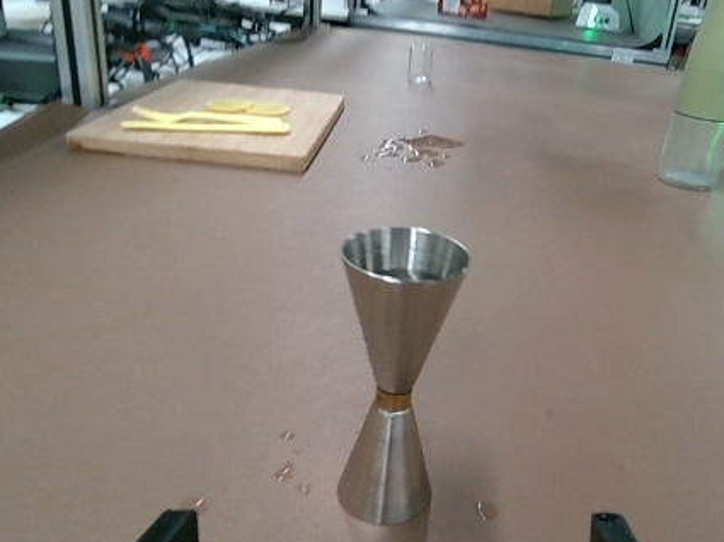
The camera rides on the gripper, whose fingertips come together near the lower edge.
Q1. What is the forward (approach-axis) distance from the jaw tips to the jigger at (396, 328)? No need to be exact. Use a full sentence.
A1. Ignoring sideways offset, the jigger at (396, 328) is ahead of the fingertips along the tool axis by 8 cm.

